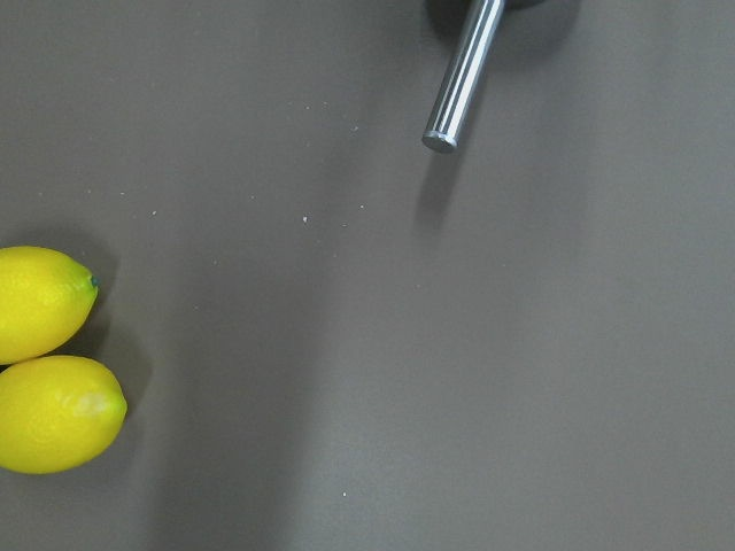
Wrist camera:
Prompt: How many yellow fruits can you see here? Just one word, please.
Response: Two

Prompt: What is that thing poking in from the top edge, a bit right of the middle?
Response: A shiny metal rod or handle

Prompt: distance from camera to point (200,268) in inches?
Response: 13.4in

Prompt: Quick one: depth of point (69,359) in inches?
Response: 12.1in

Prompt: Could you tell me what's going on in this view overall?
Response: A plain grey-brown surface fills most of the view, with a few pale specks scattered on it. Lemons sit side by side at the left edge, partly cut off by the frame. A shiny, cylindrical metal piece reaches in from the top, and soft shadows fall across the surface.

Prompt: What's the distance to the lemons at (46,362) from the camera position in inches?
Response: 11.9in

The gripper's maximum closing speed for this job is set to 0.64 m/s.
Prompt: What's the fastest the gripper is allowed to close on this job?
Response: 0.64 m/s

